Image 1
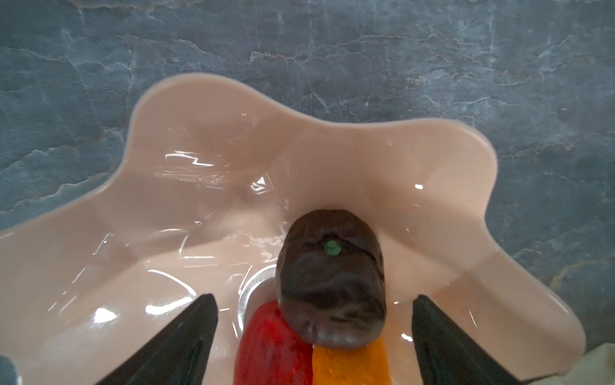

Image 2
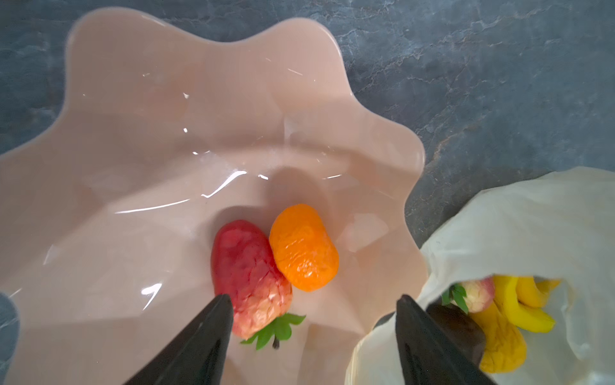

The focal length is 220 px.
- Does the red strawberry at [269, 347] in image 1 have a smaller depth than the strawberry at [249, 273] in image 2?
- Yes
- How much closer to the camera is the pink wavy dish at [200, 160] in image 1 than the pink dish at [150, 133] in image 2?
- 0.038 metres
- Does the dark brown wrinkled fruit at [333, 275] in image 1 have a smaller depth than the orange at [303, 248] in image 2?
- Yes
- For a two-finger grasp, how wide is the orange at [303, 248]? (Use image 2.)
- 0.039 metres
